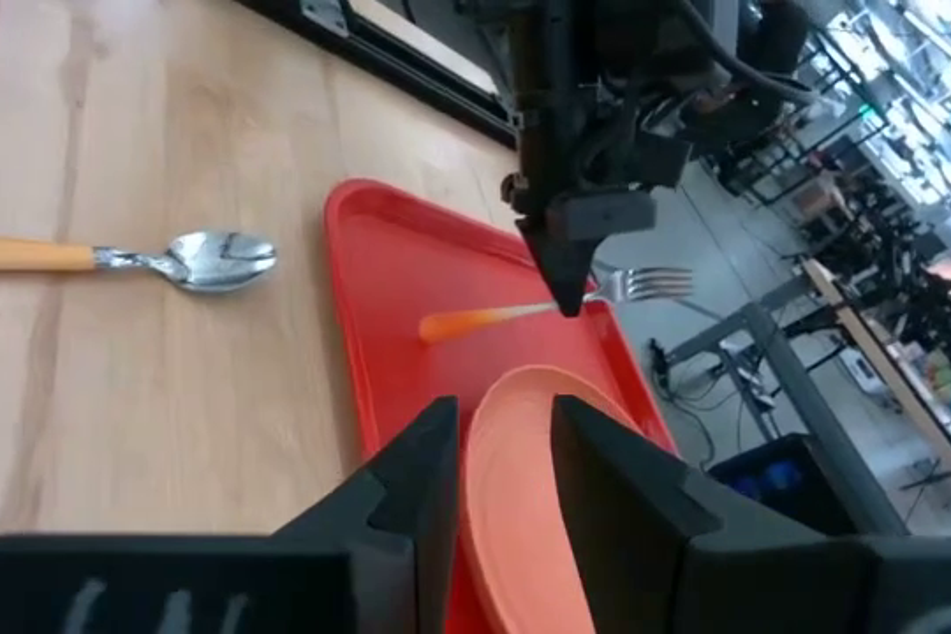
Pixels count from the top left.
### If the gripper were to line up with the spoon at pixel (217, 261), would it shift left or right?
left

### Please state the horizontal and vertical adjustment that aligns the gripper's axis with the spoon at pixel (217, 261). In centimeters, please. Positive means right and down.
(-13.6, 2.7)

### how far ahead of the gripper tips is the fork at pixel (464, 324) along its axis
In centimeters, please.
29.1

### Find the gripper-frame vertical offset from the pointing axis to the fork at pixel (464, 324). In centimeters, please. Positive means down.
9.6

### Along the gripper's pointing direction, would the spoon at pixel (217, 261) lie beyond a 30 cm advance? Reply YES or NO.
NO

